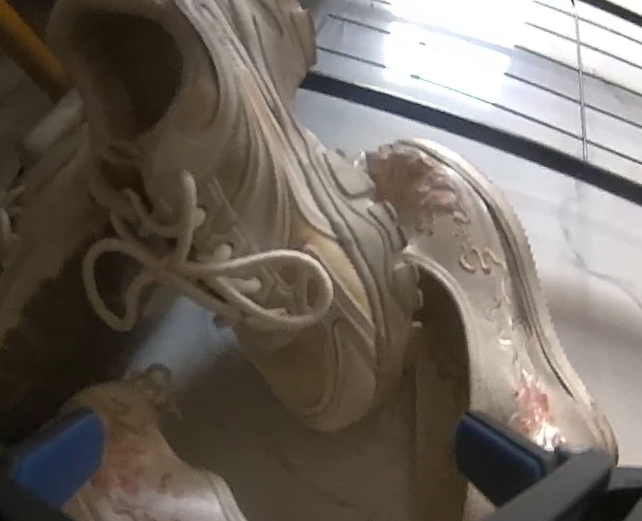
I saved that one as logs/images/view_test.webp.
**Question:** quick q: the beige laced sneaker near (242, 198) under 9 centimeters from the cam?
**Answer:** no

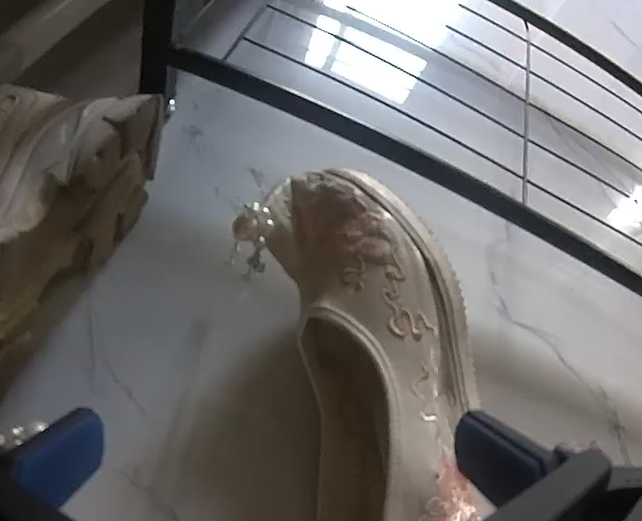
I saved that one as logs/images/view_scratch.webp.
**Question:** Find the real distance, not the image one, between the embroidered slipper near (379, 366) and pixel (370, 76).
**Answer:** 29.8 centimeters

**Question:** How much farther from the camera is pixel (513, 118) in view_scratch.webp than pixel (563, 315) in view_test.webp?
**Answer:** 14.7 centimeters

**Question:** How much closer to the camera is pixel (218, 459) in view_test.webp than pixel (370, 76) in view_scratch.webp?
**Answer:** 17.5 centimeters

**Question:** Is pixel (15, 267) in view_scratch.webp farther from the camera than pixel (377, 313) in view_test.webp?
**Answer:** no

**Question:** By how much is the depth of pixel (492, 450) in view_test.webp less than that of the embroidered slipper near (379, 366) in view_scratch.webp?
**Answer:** 10.7 centimeters

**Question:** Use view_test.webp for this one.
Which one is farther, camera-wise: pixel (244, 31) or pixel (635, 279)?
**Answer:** pixel (635, 279)

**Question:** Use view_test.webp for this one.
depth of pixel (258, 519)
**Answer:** 25.3 centimeters

